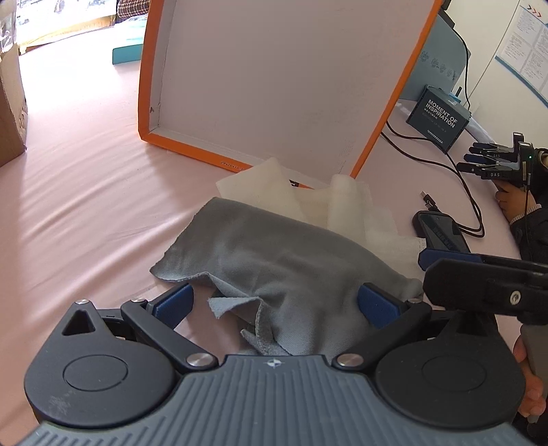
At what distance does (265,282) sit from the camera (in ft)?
0.467

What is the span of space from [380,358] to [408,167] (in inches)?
14.07

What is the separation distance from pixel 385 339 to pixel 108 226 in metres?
0.193

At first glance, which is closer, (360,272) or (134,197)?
(360,272)

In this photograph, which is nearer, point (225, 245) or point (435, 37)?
point (225, 245)

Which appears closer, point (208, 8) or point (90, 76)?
point (208, 8)

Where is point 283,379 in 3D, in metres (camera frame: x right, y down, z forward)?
(0.002, 0.037, 0.053)

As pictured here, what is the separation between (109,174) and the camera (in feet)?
0.643

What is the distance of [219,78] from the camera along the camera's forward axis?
0.646 feet

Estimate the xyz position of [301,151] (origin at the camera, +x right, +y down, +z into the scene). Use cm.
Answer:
(2.5, -6.5, 22.7)

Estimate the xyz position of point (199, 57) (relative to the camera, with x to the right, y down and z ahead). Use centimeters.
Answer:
(-6.6, -14.7, 18.6)

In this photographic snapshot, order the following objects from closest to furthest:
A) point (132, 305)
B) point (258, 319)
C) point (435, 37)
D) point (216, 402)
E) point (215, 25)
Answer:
point (216, 402)
point (132, 305)
point (258, 319)
point (215, 25)
point (435, 37)

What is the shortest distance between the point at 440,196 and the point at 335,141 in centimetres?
23.4

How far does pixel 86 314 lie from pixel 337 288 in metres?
0.129

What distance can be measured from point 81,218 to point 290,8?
0.766 ft

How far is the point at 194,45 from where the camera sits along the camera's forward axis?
0.587ft

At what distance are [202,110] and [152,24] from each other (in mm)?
101

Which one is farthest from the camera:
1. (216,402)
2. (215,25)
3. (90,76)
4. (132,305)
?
(90,76)

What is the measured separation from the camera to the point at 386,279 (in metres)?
0.155

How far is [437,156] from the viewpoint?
0.422 meters

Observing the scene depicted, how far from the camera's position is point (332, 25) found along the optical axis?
0.149 m

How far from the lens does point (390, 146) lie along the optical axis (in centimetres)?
37.2

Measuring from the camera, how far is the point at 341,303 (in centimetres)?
14.1
